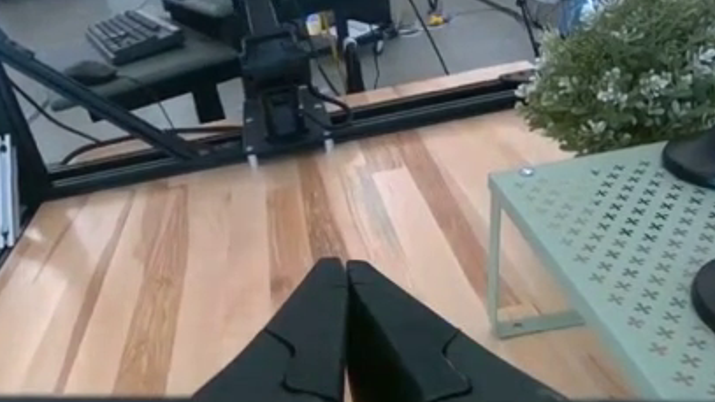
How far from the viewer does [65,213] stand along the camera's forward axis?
695mm

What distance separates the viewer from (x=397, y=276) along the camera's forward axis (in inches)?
20.50

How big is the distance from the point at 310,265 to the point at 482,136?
0.312 metres

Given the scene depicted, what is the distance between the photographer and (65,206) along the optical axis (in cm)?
71.5

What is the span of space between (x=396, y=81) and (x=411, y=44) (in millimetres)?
607

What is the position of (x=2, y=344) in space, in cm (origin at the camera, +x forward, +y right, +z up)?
(49.2, -32.7, -13.4)

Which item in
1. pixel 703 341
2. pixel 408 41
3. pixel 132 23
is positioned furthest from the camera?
pixel 408 41

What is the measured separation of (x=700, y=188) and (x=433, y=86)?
23.02 inches

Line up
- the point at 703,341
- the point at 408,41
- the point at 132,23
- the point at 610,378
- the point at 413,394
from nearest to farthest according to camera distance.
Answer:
the point at 413,394 → the point at 703,341 → the point at 610,378 → the point at 132,23 → the point at 408,41

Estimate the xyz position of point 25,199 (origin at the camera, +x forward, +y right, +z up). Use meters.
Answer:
(0.712, -0.442, 0.002)

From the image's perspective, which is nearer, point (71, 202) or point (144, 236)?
point (144, 236)

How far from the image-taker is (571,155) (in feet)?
2.177

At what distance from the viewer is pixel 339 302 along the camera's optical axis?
8.5 cm

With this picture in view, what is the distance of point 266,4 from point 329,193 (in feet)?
0.801

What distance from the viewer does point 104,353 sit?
18.57 inches

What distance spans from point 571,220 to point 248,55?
1.642ft

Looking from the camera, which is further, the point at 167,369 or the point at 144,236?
the point at 144,236

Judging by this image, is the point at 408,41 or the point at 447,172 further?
the point at 408,41

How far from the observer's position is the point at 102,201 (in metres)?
0.712

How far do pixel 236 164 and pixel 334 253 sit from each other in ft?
0.854

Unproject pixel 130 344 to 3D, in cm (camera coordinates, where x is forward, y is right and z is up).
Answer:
(47.7, -19.6, -12.5)

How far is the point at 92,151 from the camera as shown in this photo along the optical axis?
2.756 ft

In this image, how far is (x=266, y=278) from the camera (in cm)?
53.8
